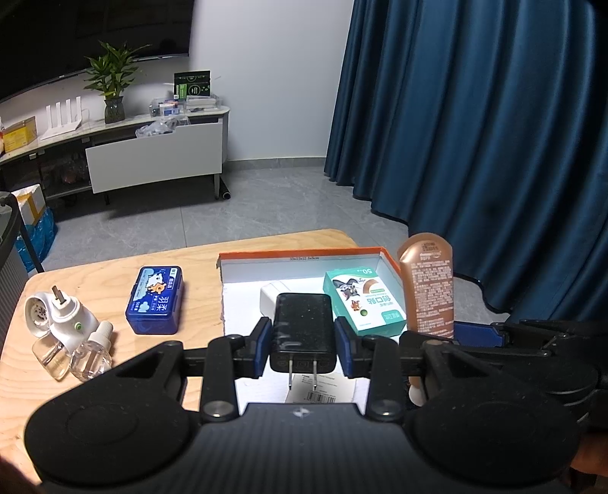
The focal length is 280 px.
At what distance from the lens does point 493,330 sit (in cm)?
15.9

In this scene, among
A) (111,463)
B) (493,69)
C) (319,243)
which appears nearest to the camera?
(111,463)

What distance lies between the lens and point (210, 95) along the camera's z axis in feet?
4.153

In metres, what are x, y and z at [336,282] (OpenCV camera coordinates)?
(0.040, 0.027, 0.342)

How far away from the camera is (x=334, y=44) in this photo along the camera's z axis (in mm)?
1309

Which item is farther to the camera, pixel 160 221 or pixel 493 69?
pixel 160 221

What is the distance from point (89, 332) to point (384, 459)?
319mm

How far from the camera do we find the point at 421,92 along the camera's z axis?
3.295 feet

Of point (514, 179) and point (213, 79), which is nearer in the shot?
point (514, 179)

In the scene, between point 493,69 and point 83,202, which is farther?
point 83,202

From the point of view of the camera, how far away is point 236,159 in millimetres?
1625

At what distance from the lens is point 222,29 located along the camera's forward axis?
42.00 inches

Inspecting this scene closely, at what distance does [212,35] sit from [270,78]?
0.426m

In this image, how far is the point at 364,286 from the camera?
1.119 feet

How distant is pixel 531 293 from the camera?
0.751 metres

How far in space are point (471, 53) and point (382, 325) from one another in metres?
1.088

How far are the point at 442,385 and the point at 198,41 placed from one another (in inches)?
64.54

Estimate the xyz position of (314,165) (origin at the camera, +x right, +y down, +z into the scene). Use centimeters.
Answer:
(7.0, -63.3, 183.8)

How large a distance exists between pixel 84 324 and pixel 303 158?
67.92 inches

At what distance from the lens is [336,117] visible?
1.507 m

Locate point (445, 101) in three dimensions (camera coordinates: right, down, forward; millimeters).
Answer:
(592, -665, 944)

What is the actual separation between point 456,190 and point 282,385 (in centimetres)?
102.8

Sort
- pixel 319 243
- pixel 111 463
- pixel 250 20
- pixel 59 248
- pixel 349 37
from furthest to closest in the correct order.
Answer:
pixel 349 37 > pixel 250 20 > pixel 59 248 > pixel 319 243 > pixel 111 463
